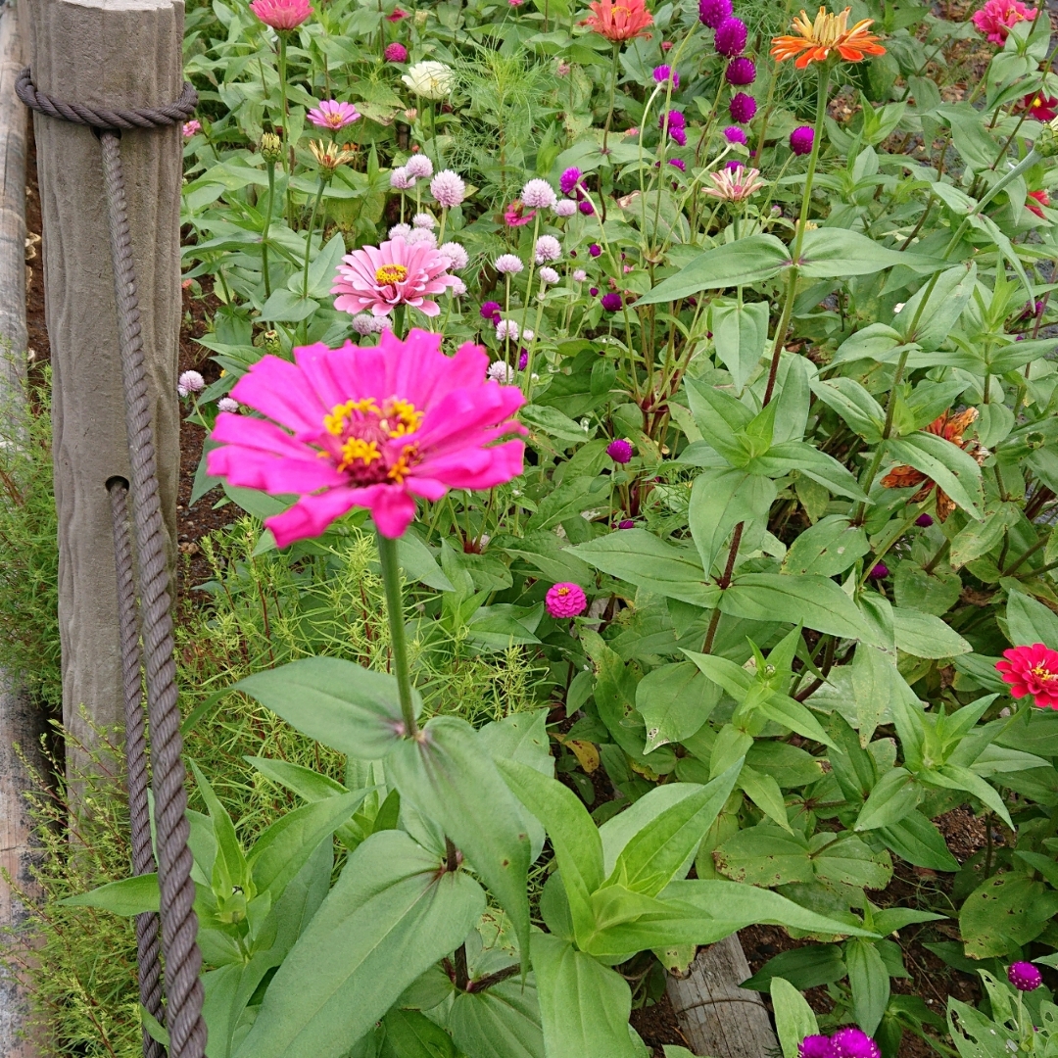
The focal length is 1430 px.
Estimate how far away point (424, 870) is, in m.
0.455
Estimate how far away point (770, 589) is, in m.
0.666
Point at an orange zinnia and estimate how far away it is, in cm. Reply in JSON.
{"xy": [916, 476], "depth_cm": 72.5}
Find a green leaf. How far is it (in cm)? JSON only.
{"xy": [468, 807], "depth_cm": 38.9}
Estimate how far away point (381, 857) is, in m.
0.453
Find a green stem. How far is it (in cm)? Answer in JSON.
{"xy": [397, 630], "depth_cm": 38.2}
